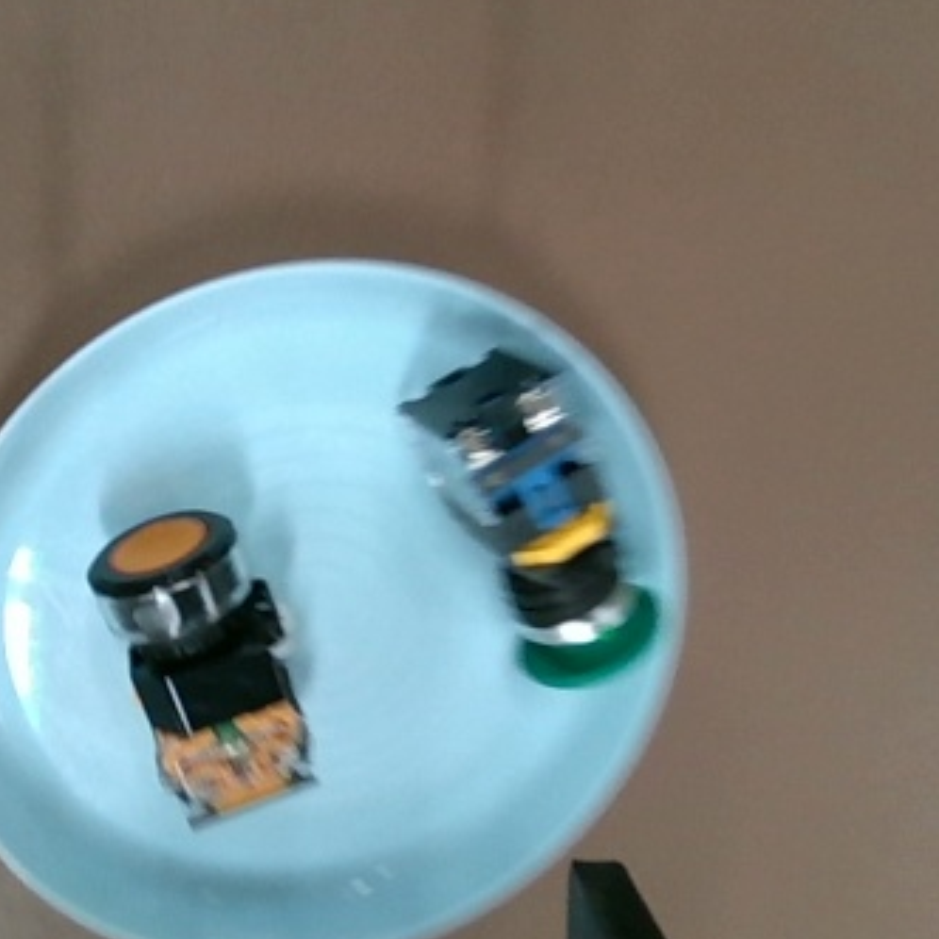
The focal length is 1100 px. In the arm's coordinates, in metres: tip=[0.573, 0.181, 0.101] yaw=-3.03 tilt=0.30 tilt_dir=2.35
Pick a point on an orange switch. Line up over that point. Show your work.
Orange switch: at (193, 646)
Going straight down, the gripper lands at: (201, 638)
Gap right in the image: about -0.001 m
Gap up in the image: about -0.003 m
Image right, in the arm's axes = (cos(yaw), sin(yaw)) = (cos(-3.03), sin(-3.03)) = (-0.994, -0.111)
Image up, in the arm's axes = (-sin(yaw), cos(yaw)) = (0.111, -0.994)
Move = gap right * image right + gap up * image up = -0.001 * (-0.994, -0.111) + (-0.003) * (0.111, -0.994) = (0.001, 0.003) m
New position = tip + move = (0.573, 0.181) + (0.001, 0.003) = (0.574, 0.184) m
Distance to move = sqrt(0.001^2 + 0.003^2) = 0.003 m
Lined up to begin with (within 0.02 m)? 0.003 < 0.02, so yes
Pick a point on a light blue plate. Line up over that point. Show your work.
Light blue plate: at (369, 759)
Going straight down, the gripper lands at: (201, 638)
Gap right in the image: about 0.046 m
Gap up in the image: about -0.057 m
Image right, in the arm's axes = (cos(yaw), sin(yaw)) = (cos(-3.03), sin(-3.03)) = (-0.994, -0.111)
Image up, in the arm's axes = (-sin(yaw), cos(yaw)) = (0.111, -0.994)
Move = gap right * image right + gap up * image up = 0.046 * (-0.994, -0.111) + (-0.057) * (0.111, -0.994) = (-0.052, 0.052) m
New position = tip + move = (0.573, 0.181) + (-0.052, 0.052) = (0.521, 0.233) m
Distance to move = sqrt((-0.052)^2 + 0.052^2) = 0.074 m
Lined up to begin with (within 0.02 m)? 0.074 >= 0.02, so no
